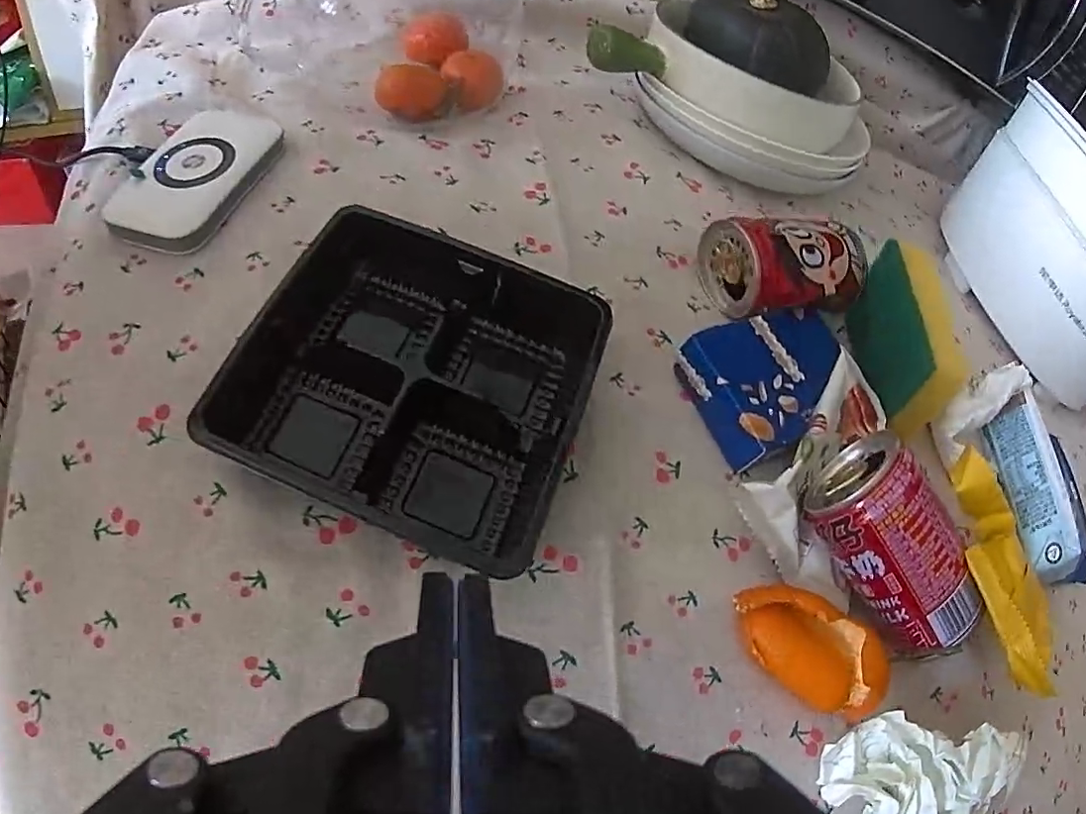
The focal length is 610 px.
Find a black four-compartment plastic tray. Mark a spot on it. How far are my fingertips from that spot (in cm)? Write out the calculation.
Where the fingertips would meet: pixel (453, 599), depth ≈ 13.1 cm
Black four-compartment plastic tray: pixel (400, 391), depth ≈ 21.0 cm
Forward = object depth − fingertip depth = 21.0 − 13.1 = 7.9 cm
Right of the fingertips ≈ -1.8 cm
Down from the fingertips ≈ -5.2 cm
Distance = √(forward² + right² + down²) = √(7.9² + (-1.8)² + (-5.2)²) = 9.6 cm
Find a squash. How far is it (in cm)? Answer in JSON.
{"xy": [758, 35], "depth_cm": 27.3}
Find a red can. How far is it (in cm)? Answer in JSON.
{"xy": [897, 551], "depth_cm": 17.4}
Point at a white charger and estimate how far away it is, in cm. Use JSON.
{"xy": [192, 178], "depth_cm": 25.1}
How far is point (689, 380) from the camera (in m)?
0.24
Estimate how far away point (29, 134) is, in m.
0.47
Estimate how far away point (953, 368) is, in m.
0.20
